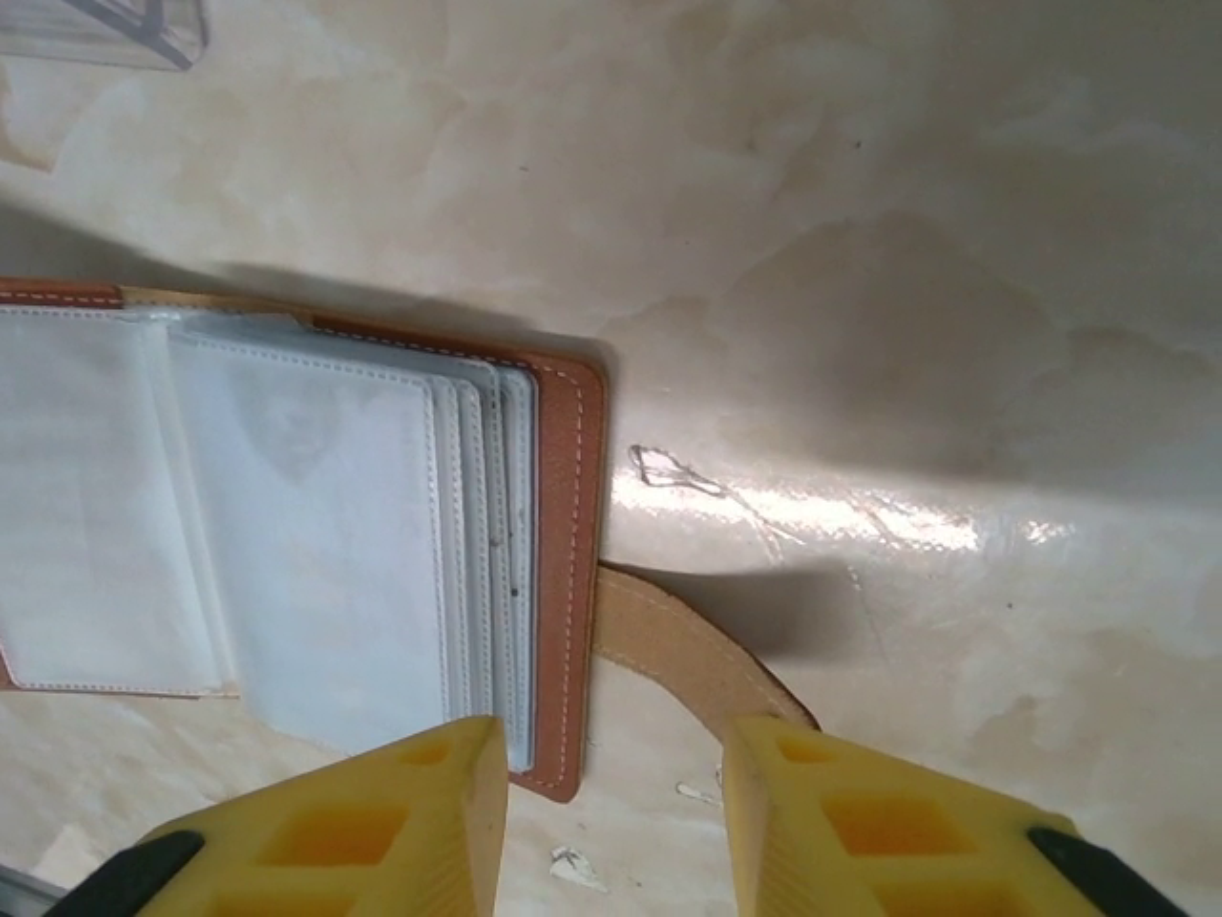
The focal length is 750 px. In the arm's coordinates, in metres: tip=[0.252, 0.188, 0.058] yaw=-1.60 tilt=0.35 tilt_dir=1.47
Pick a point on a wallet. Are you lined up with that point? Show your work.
Wallet: pixel (316, 514)
Going straight down, the gripper lands at: (709, 553)
Gap right in the image ≈ -0.073 m
Gap up in the image ≈ 0.004 m
Image right, in the arm's axes = (cos(yaw), sin(yaw)) = (cos(-1.60), sin(-1.60)) = (-0.029, -1.000)
Image up, in the arm's axes = (-sin(yaw), cos(yaw)) = (1.000, -0.029)
Move = gap right × image right + gap up × image up = -0.073 × (-0.029, -1.000) + 0.004 × (1.000, -0.029) = (0.006, 0.073) m
New position = tip + move = (0.252, 0.188) + (0.006, 0.073) = (0.258, 0.261) m
Length of the move = √(0.006² + 0.073²) = 0.073 m
Lined up (within 0.02 m)? 0.073 ≥ 0.02, so no
